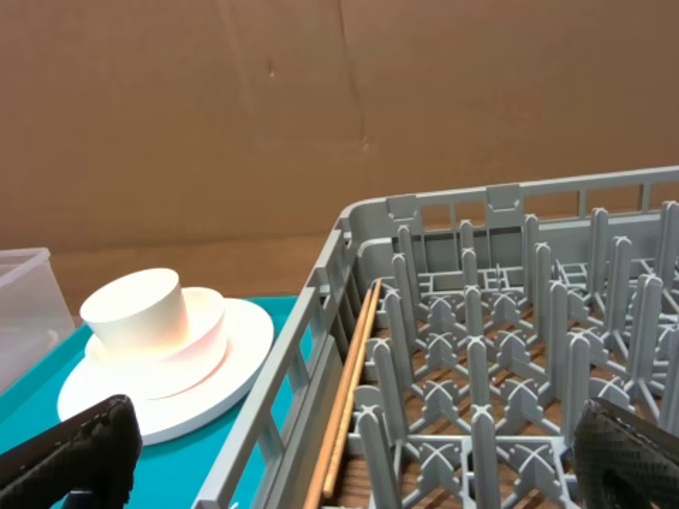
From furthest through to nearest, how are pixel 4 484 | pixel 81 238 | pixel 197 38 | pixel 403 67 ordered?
pixel 81 238
pixel 197 38
pixel 403 67
pixel 4 484

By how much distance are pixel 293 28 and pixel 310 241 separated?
0.277 meters

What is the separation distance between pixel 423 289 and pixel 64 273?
1.980 feet

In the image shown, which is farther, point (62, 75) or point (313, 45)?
point (62, 75)

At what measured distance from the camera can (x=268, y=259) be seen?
2.091 ft

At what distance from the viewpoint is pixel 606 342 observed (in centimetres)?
33.7

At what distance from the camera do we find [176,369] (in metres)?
0.379

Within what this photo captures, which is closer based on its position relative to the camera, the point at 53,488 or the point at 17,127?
the point at 53,488

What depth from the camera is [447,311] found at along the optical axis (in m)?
0.394

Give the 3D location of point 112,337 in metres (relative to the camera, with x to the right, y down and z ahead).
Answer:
(-0.178, 0.065, 0.366)

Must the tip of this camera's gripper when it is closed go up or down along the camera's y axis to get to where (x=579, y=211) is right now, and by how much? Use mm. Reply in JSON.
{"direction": "up", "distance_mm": 75}

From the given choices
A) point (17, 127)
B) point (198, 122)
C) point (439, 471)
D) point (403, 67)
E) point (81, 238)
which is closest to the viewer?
point (439, 471)

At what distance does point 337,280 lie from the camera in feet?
1.249

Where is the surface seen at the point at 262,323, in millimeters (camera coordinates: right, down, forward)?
(-73, 65, 440)

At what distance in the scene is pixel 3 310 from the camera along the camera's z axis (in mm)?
451

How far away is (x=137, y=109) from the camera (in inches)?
26.46

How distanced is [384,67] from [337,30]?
70mm

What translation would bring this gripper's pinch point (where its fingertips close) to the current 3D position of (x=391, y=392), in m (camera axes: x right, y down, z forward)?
(0.028, 0.049, 0.181)

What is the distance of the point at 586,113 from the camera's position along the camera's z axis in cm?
51.3

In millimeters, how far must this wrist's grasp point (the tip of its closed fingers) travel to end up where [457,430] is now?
237

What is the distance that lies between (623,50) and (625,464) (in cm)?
53.8

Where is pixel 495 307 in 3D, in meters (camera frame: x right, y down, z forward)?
(0.132, 0.045, 0.382)

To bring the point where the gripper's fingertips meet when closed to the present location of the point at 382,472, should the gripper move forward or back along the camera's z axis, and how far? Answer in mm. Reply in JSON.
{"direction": "forward", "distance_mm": 136}

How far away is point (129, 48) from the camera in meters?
0.631

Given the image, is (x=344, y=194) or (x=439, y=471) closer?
(x=439, y=471)

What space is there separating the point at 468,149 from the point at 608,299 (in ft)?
0.924

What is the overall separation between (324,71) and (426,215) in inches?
9.63
